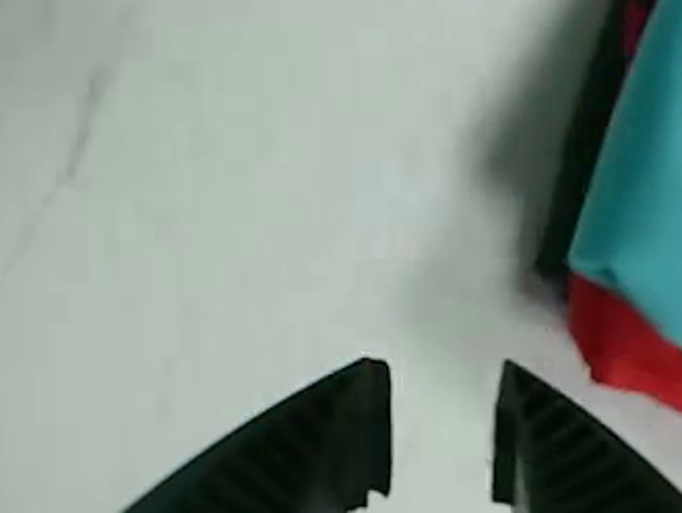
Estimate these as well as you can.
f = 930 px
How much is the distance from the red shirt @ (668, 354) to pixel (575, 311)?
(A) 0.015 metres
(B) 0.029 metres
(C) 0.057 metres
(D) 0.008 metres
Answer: (B)
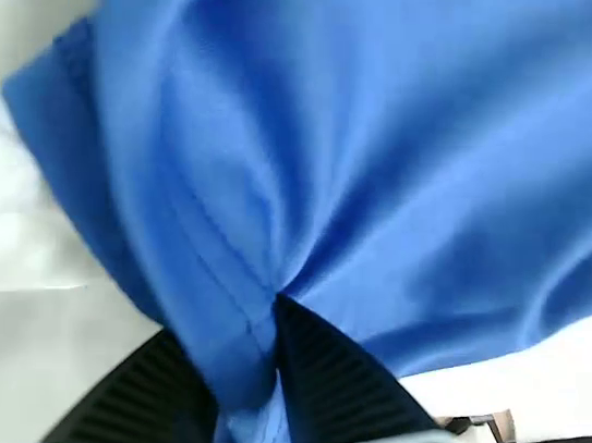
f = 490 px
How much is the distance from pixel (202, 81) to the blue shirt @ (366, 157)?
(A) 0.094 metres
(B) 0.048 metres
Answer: (B)
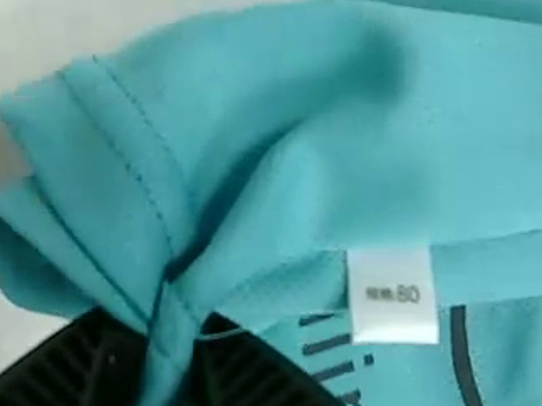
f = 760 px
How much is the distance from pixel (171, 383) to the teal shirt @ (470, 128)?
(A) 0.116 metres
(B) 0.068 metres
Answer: (B)
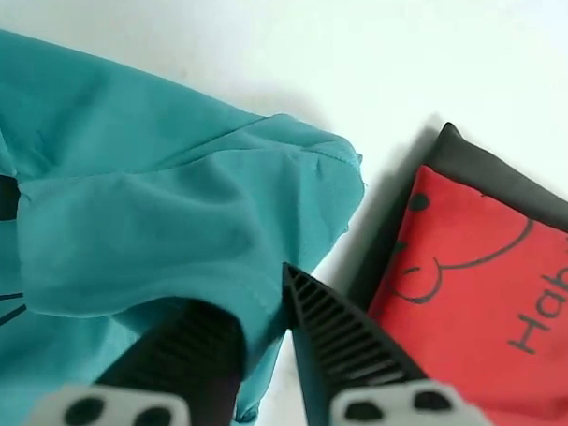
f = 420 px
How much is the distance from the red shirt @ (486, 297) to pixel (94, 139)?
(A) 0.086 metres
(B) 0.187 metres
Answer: (B)
